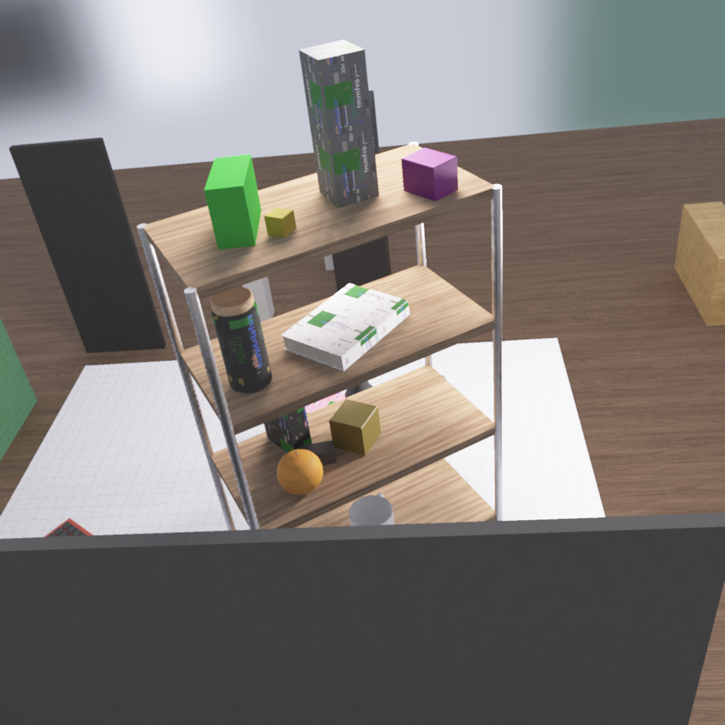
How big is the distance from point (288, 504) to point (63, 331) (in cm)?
322.6

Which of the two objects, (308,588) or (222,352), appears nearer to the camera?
(308,588)

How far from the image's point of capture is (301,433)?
53.25 inches

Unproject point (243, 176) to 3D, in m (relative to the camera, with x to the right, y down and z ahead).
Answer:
(-0.155, -0.244, 1.028)

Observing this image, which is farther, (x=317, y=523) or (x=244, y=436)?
(x=244, y=436)

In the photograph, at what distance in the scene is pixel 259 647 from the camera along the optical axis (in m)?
1.01

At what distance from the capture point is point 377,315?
125.3 centimetres

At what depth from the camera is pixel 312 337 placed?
122.0 cm

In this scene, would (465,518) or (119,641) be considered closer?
(119,641)

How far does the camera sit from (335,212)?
111.3cm

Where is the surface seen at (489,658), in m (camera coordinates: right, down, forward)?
(0.162, 0.378, 1.001)

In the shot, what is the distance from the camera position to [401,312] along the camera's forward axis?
1.27 metres

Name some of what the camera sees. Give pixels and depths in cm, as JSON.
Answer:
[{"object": "cube", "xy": [280, 222], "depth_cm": 105.0}, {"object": "box", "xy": [233, 201], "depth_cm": 101.5}]

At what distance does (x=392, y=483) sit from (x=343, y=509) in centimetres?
11.8

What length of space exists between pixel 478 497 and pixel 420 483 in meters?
0.12

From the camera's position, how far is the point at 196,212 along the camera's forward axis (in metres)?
1.16

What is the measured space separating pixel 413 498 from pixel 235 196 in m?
0.79

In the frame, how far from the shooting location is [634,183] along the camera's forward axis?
4.85 m
